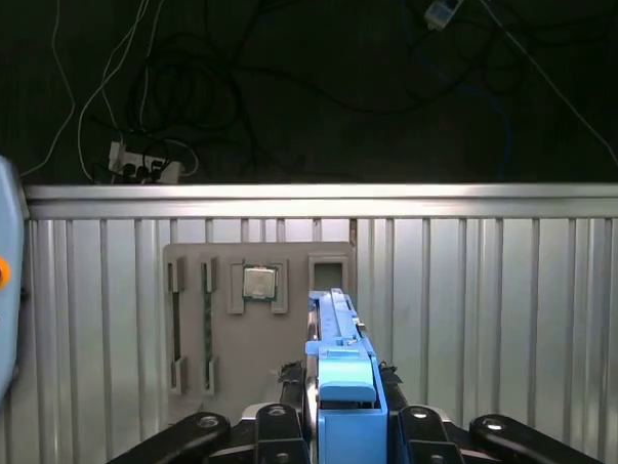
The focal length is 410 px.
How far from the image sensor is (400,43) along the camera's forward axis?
1.233 m

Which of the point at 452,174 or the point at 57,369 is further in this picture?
the point at 452,174

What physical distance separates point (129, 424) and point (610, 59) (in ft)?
5.106

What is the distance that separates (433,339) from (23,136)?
1423 mm

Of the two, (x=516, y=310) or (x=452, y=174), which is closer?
(x=516, y=310)

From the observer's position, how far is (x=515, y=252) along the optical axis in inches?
17.35

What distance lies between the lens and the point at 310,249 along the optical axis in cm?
43.8

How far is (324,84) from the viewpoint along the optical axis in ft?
4.083

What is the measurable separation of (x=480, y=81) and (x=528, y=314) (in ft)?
3.308

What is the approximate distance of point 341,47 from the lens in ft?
4.057

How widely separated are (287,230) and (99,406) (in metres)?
0.296

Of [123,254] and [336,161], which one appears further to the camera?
[336,161]

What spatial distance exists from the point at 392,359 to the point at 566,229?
0.776 ft

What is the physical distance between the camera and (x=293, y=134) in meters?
1.255

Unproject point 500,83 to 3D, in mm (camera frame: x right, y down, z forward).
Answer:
(588, -456, 1237)

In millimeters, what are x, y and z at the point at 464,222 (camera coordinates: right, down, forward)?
(169, -10, 441)

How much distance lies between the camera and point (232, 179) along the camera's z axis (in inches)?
49.91

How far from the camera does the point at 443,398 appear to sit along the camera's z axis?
449 mm

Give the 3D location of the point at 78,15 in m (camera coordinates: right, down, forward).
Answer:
(-0.733, -0.687, 1.272)

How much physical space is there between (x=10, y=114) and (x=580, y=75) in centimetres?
180.1

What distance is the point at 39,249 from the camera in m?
0.451
